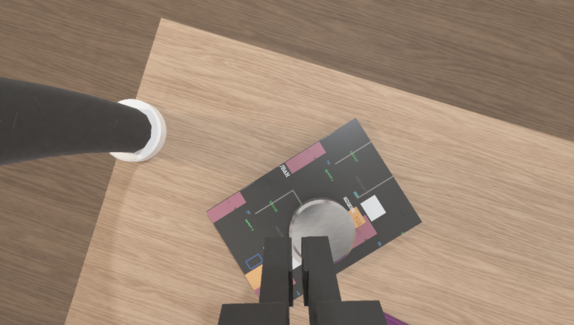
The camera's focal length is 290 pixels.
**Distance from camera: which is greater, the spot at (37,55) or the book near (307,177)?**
The spot at (37,55) is farther.

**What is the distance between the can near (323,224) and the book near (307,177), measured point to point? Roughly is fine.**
About 7cm.

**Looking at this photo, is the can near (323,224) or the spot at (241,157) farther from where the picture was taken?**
My answer is the spot at (241,157).

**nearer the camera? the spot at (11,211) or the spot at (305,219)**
The spot at (305,219) is in front.

